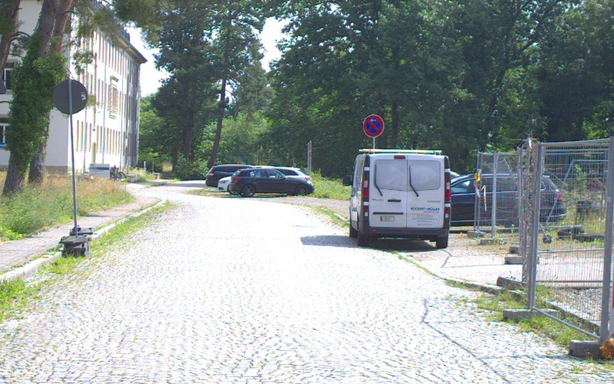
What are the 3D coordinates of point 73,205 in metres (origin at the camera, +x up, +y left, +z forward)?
(-0.32, 5.59, 39.51)

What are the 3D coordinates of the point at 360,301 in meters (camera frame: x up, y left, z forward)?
(-1.28, -0.63, 19.46)

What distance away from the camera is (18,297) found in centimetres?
1864

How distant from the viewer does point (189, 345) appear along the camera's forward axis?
556 inches

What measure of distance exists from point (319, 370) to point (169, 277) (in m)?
10.2

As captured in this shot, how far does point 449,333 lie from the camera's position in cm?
1618

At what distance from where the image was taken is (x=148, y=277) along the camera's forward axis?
22.5 metres

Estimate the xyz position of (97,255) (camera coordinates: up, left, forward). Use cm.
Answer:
(-105, 345, 2724)

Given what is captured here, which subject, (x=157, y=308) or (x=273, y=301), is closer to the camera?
(x=157, y=308)

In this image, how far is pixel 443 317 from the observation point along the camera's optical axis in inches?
707

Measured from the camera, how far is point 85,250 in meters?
27.7

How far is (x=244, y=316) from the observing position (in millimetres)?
17055

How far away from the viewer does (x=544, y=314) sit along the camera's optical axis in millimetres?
18414

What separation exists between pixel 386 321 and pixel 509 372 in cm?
387

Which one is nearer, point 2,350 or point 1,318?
point 2,350

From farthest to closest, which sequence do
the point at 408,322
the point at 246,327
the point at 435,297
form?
1. the point at 435,297
2. the point at 408,322
3. the point at 246,327

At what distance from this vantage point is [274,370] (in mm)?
12476

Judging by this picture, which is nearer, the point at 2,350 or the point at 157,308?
the point at 2,350

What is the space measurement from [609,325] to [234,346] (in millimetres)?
4676

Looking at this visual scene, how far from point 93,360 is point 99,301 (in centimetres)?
575

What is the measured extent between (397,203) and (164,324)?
17939mm

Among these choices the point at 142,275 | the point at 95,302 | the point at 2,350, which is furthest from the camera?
the point at 142,275

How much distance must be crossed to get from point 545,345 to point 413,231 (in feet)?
59.3
